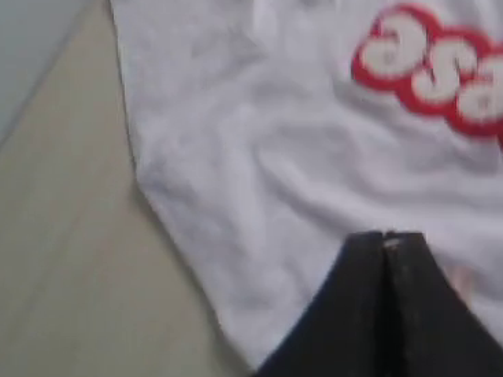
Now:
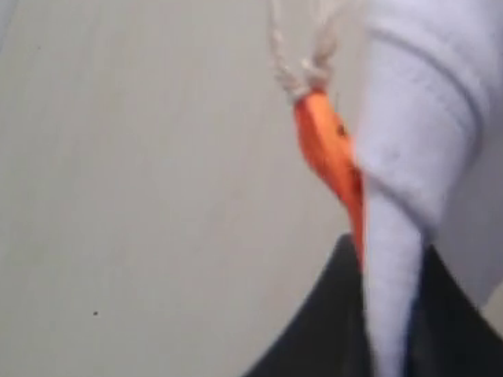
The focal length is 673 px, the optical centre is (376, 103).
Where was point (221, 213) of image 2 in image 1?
out of view
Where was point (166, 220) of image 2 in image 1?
out of view
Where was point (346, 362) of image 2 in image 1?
on the gripper
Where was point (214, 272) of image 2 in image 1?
out of view
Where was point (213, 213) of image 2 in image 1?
out of view
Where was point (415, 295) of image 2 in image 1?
on the gripper
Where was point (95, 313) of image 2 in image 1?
out of view
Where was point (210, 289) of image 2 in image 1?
out of view
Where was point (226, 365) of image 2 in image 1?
out of view
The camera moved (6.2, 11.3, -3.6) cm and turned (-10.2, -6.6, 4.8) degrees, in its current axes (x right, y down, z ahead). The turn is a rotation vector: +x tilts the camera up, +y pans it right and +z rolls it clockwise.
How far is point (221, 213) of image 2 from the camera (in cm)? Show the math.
In image 1: out of view, so can't triangulate
Estimated depth ≈ 49.4 cm
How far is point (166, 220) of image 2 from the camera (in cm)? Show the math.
In image 1: out of view, so can't triangulate
Estimated depth ≈ 51.6 cm
